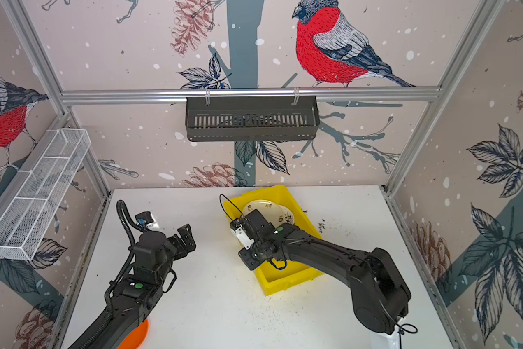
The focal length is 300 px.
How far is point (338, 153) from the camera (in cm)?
117.9
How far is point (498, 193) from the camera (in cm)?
74.4
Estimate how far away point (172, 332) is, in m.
0.87
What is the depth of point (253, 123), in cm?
109.2
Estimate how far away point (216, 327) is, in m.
0.88
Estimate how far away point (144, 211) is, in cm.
71.9
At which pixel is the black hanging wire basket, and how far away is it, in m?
(210, 119), 0.969 m
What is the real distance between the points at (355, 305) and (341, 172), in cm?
80.8
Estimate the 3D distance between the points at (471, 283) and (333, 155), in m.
0.61
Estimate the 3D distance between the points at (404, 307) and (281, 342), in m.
0.40
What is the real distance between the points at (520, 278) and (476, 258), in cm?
13.6
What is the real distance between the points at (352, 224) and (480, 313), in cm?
45.2
